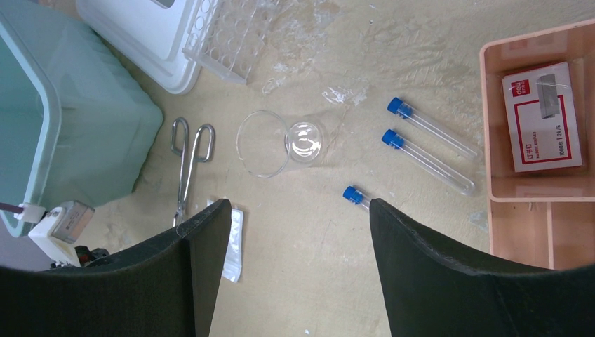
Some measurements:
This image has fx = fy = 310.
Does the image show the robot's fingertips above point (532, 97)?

No.

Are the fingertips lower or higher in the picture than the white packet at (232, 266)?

In the picture, the fingertips appear higher than the white packet at (232, 266).

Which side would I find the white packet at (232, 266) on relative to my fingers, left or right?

Left!

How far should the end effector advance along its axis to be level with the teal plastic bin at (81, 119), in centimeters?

16.6 cm more.

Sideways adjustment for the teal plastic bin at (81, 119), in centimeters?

23.6 cm left, more or less.

